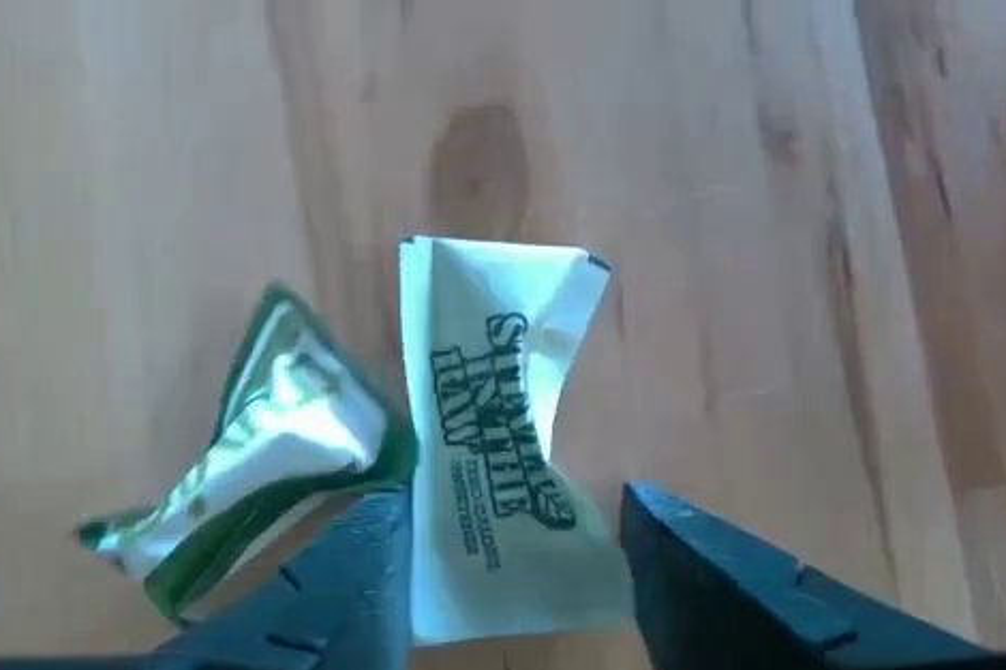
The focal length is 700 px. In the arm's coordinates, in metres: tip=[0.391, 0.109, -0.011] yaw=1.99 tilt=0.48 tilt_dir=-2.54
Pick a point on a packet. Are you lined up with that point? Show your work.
Packet: at (519, 559)
Where the gripper would land: (522, 505)
Gap right in the picture ≈ -0.001 m
Gap up in the picture ≈ -0.006 m
Picture right, in the arm's axes = (cos(yaw), sin(yaw)) = (cos(1.99), sin(1.99)) = (-0.407, 0.913)
Picture up, in the arm's axes = (-sin(yaw), cos(yaw)) = (-0.913, -0.407)
Move = gap right · picture right + gap up · picture up = -0.001 · (-0.407, 0.913) + (-0.006) · (-0.913, -0.407) = (0.006, 0.002) m
Target = tip + move = (0.391, 0.109) + (0.006, 0.002) = (0.397, 0.111) m
Distance to move = √(0.006² + 0.002²) = 0.006 m
Lined up (within 0.02 m)? 0.006 < 0.02, so yes
